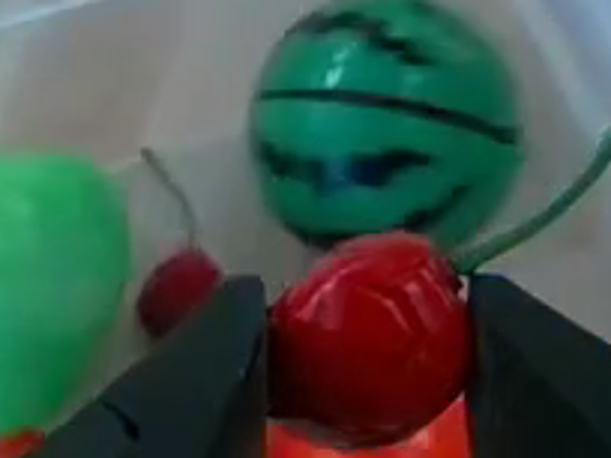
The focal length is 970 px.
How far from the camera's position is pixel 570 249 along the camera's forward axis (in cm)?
25.6

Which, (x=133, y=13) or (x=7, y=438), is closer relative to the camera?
(x=7, y=438)

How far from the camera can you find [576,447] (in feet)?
0.245

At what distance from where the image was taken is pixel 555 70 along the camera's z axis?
0.274 metres

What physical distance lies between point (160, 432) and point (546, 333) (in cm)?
3.9

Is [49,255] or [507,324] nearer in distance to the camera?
[507,324]

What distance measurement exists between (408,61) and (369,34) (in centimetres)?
1.0

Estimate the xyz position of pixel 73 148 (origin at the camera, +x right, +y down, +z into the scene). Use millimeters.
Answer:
(-58, -20, 242)

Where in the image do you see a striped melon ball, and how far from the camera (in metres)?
(381, 124), 0.191 metres

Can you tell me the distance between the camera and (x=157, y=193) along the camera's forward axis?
9.51 inches

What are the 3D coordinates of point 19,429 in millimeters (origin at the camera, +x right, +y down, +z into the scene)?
(-58, 40, 198)

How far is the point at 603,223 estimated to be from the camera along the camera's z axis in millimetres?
260

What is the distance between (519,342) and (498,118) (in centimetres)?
11.8

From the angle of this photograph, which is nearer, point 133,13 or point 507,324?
point 507,324

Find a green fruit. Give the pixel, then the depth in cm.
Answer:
(13, 261), 18.2 cm

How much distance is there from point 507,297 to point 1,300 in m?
0.113

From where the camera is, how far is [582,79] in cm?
27.4

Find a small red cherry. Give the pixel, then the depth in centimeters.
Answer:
(369, 339), 9.8 centimeters

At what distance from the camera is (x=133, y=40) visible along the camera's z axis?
10.00 inches

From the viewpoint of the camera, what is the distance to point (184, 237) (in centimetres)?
23.9
